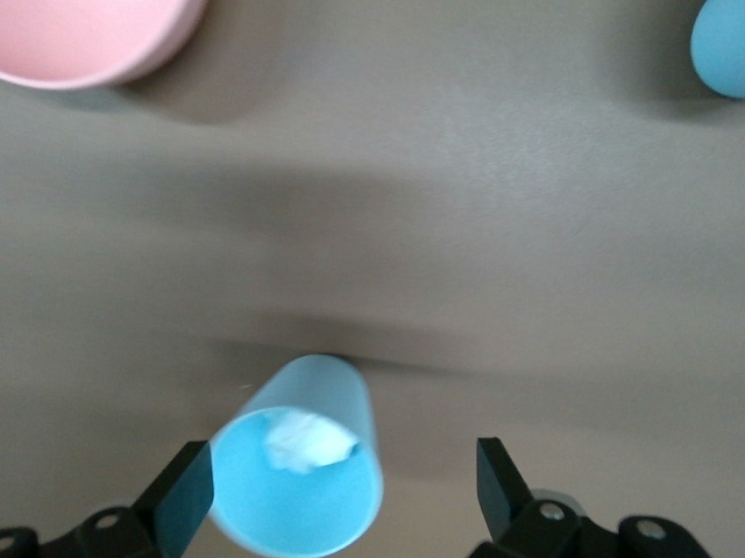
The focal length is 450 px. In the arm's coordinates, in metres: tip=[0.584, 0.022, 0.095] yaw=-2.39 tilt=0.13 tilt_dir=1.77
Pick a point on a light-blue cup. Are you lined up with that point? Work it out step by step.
Light-blue cup: pixel (281, 512)
Going straight down, the gripper lands at: (366, 345)
Gap right in the picture ≈ -0.040 m
Gap up in the picture ≈ -0.069 m
Picture right, in the arm's axes = (cos(yaw), sin(yaw)) = (cos(-2.39), sin(-2.39)) = (-0.731, -0.683)
Picture up, in the arm's axes = (-sin(yaw), cos(yaw)) = (0.683, -0.731)
Move = gap right × picture right + gap up × picture up = -0.040 × (-0.731, -0.683) + (-0.069) × (0.683, -0.731) = (-0.018, 0.078) m
Target = tip + move = (0.584, 0.022) + (-0.018, 0.078) = (0.566, 0.100) m
Distance to move = √((-0.018)² + 0.078²) = 0.080 m
Lined up (within 0.02 m)? 0.080 ≥ 0.02, so no
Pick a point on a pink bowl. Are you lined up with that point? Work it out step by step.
Pink bowl: pixel (58, 43)
Going straight down, the gripper lands at: (366, 345)
Gap right in the picture ≈ -0.145 m
Gap up in the picture ≈ 0.159 m
Picture right, in the arm's axes = (cos(yaw), sin(yaw)) = (cos(-2.39), sin(-2.39)) = (-0.731, -0.683)
Picture up, in the arm's axes = (-sin(yaw), cos(yaw)) = (0.683, -0.731)
Move = gap right × picture right + gap up × picture up = -0.145 × (-0.731, -0.683) + 0.159 × (0.683, -0.731) = (0.215, -0.017) m
Target = tip + move = (0.584, 0.022) + (0.215, -0.017) = (0.799, 0.005) m
Distance to move = √(0.215² + (-0.017)²) = 0.216 m
Lined up (within 0.02 m)? 0.216 ≥ 0.02, so no
